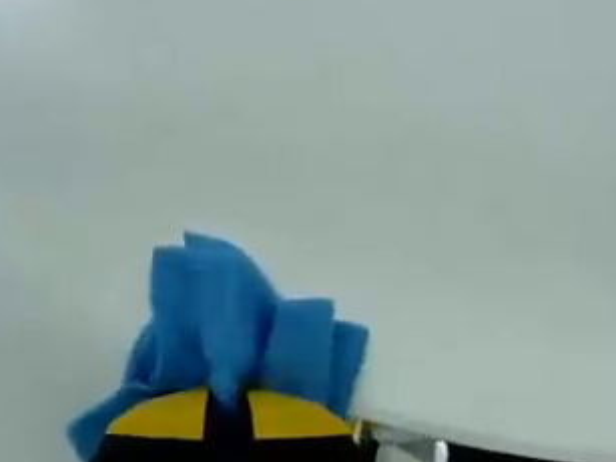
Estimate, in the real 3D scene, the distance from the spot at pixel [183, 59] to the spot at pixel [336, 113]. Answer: The estimated distance from the spot at pixel [336, 113] to the spot at pixel [183, 59] is 10 cm.
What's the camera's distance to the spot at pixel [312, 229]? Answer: The range from the camera to the spot at pixel [312, 229] is 16 cm.
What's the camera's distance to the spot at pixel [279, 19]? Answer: The depth of the spot at pixel [279, 19] is 21 cm.
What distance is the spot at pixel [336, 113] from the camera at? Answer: The spot at pixel [336, 113] appears at a camera distance of 18 cm.
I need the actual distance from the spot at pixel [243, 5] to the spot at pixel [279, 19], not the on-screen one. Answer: distance from the spot at pixel [243, 5] to the spot at pixel [279, 19] is roughly 3 cm
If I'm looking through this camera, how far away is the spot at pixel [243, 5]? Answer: From where the picture was taken, the spot at pixel [243, 5] is about 22 cm away.
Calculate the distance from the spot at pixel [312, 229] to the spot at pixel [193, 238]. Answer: Measured in 3D, the distance from the spot at pixel [312, 229] to the spot at pixel [193, 238] is 5 cm.
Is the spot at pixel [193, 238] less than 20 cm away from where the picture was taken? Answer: Yes
